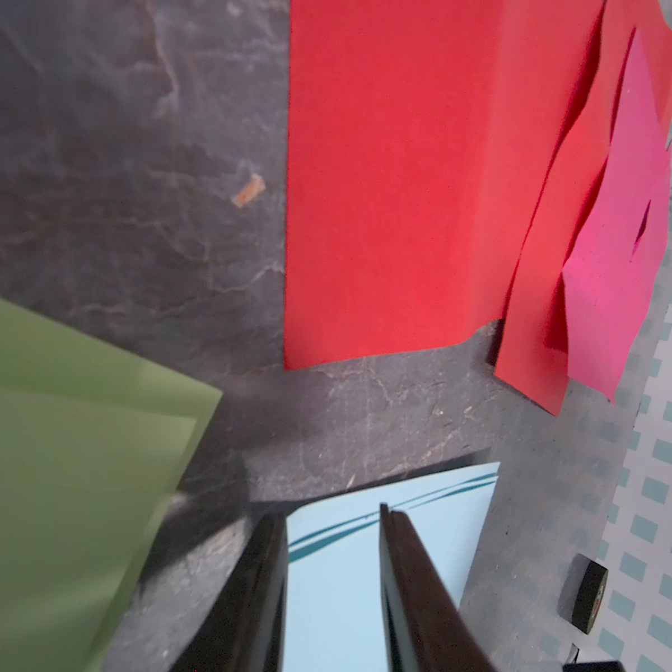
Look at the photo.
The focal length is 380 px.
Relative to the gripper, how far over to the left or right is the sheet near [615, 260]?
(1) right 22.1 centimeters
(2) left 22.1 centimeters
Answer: 1
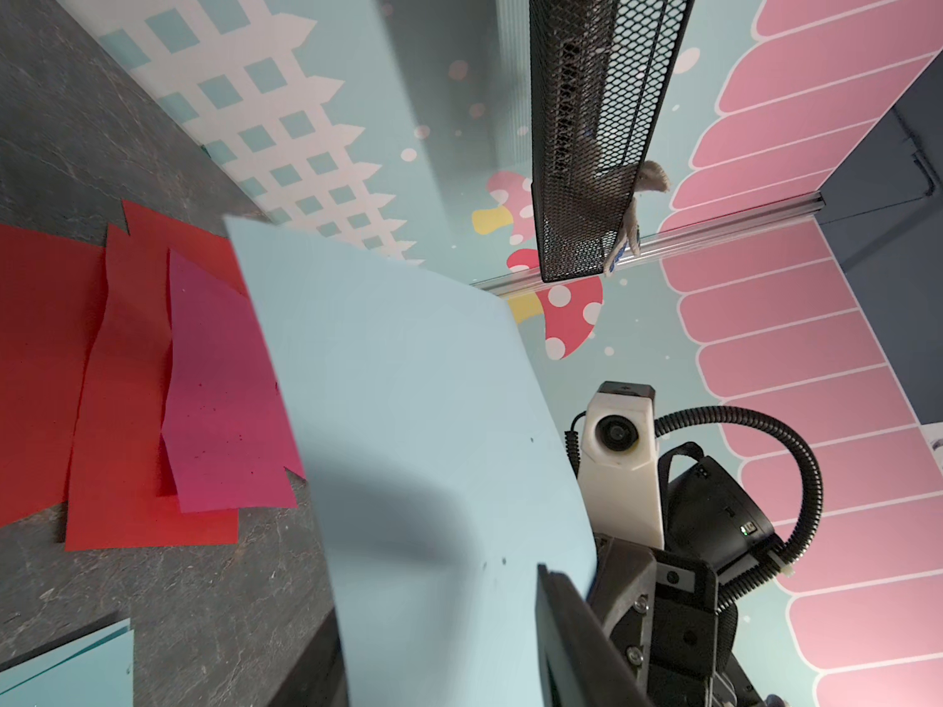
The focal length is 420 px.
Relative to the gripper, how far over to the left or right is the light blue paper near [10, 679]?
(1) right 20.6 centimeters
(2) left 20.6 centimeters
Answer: 2
